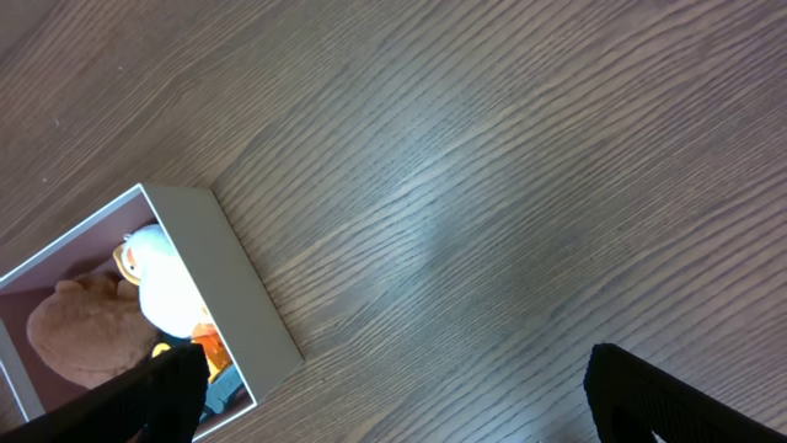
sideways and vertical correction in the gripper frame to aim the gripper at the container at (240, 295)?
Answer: left 13cm / down 13cm
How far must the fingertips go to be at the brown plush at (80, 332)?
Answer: approximately 35cm
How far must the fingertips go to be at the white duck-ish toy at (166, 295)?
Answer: approximately 29cm
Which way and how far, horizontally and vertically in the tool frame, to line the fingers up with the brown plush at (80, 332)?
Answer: left 26cm / down 15cm
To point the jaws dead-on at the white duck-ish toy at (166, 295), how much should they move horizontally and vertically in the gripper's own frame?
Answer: left 18cm / down 12cm
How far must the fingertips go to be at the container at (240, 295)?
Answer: approximately 28cm
